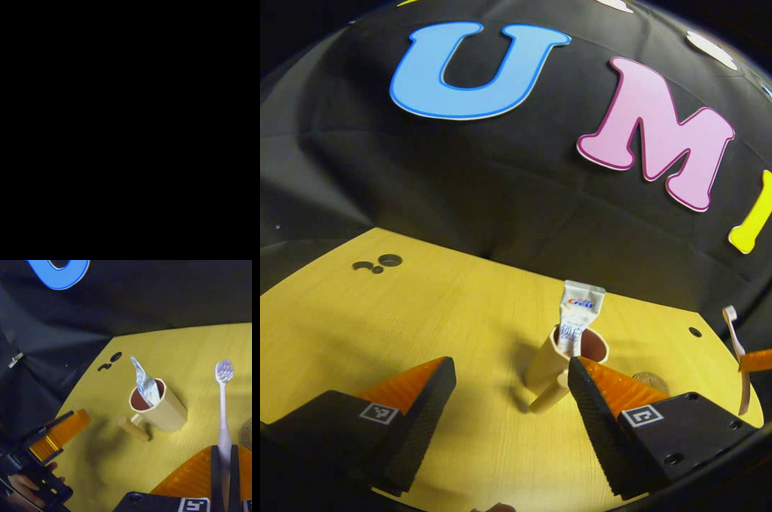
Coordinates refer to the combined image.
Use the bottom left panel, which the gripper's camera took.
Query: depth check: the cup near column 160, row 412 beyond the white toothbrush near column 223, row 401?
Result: yes
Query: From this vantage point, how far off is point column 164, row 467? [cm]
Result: 33 cm
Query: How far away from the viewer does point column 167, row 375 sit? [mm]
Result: 483 mm
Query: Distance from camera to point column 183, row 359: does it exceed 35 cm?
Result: yes
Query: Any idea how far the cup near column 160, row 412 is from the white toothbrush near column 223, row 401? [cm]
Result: 17 cm
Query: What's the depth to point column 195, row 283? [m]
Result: 0.37 m
